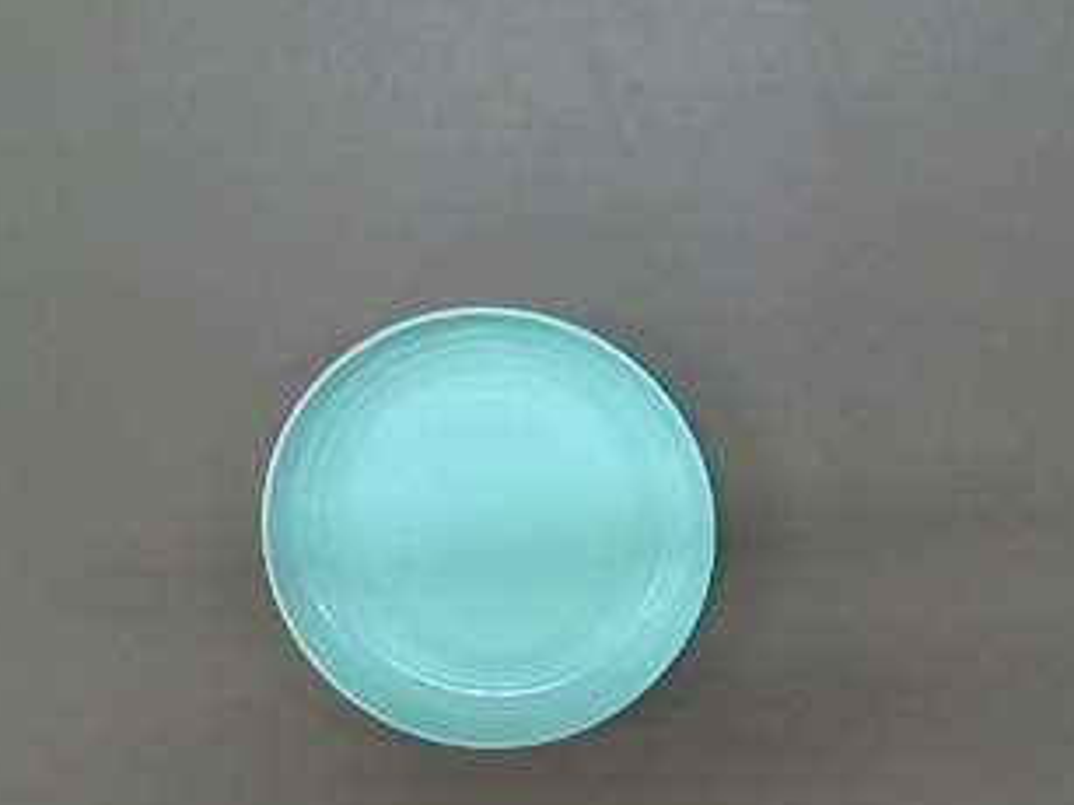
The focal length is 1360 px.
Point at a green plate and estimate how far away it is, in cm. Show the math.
Location: (484, 526)
Opposite edges: (260, 528), (715, 528)
Size in pixels = 715 - 260 = 455 px
True size ≈ 19.9 cm
Distance from the camera = focal length * true size / size in pixels = 1360 * 19.9 / 455 = 59.5 cm
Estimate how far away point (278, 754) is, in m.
0.640
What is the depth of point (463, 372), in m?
0.597
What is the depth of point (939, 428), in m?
0.604
